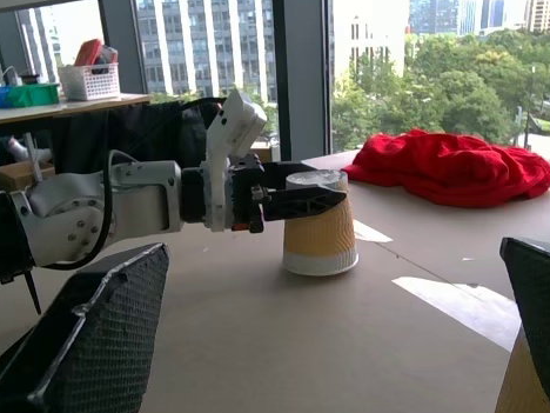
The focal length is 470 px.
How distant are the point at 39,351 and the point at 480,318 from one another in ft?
1.14

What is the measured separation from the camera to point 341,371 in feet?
1.01

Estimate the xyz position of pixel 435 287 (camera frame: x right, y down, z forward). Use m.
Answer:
(0.136, 0.069, 0.391)

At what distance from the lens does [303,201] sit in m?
0.38

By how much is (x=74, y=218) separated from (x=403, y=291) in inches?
10.37

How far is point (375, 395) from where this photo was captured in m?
0.29

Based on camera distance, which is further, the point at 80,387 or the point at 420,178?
the point at 420,178

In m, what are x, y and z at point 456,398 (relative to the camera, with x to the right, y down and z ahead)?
(0.110, 0.116, 0.277)

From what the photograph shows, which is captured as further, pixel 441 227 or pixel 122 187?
pixel 441 227

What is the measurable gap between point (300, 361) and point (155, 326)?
246mm

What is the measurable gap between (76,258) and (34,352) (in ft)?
1.00

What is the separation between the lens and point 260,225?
14.95 inches

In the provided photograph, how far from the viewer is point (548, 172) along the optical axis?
58.5cm

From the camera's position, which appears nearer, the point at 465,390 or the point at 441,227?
the point at 465,390

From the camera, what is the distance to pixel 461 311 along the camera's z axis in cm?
35.7

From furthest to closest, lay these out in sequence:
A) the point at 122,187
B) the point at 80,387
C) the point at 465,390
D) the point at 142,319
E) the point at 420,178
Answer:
the point at 420,178 → the point at 122,187 → the point at 465,390 → the point at 142,319 → the point at 80,387

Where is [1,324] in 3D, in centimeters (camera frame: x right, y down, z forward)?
(-22.5, 9.7, 39.0)

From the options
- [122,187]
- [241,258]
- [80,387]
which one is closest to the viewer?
[80,387]

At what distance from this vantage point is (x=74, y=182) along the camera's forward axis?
13.54 inches

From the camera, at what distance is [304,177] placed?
41.0 cm

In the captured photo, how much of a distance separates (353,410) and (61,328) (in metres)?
0.25

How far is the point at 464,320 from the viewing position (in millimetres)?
346

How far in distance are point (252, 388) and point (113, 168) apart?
19.2cm
